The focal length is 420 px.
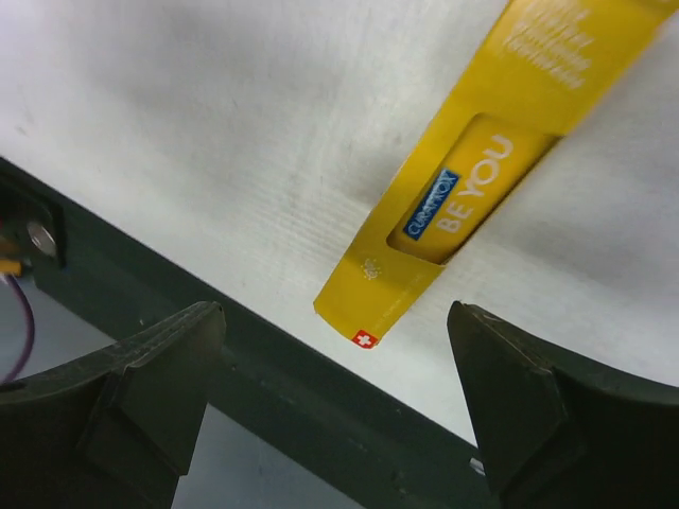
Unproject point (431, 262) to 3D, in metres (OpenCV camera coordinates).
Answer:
(0.039, 0.004, 0.174)

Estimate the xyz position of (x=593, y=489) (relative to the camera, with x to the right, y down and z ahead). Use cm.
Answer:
(4.3, 3.9, 6.8)

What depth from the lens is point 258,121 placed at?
21.0 cm

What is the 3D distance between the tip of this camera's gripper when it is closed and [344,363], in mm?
127

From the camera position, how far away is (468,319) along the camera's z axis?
0.433 feet

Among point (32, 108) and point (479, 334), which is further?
point (32, 108)

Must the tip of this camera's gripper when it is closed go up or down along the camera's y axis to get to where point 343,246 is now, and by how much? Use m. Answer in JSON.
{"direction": "up", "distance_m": 0.022}

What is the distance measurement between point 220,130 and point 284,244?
7.1 centimetres

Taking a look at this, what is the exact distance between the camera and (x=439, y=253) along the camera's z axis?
171 millimetres

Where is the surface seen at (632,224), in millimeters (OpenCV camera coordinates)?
(113, -11, 157)

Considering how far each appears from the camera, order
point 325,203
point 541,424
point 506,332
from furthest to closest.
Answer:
point 325,203, point 506,332, point 541,424

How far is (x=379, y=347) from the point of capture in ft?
0.804

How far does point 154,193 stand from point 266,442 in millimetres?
224

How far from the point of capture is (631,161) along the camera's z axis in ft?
0.487

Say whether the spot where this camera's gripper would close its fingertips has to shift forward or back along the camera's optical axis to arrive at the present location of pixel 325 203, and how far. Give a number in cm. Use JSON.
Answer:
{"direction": "forward", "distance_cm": 6.6}

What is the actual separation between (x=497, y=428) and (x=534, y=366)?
0.099ft

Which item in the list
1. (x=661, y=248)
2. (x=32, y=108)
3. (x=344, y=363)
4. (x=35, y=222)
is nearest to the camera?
(x=661, y=248)

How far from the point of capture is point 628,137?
0.146m

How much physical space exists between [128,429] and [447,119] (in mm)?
126

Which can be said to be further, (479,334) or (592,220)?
(592,220)

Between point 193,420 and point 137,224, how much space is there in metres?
0.209

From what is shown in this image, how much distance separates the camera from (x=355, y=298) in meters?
0.188

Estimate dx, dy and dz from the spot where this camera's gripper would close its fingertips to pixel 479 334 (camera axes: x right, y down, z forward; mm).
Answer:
(44, 5, -28)

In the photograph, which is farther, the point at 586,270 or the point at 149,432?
the point at 586,270

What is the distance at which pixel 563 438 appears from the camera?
76 millimetres

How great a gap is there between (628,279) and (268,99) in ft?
0.580

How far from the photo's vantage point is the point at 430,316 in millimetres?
219
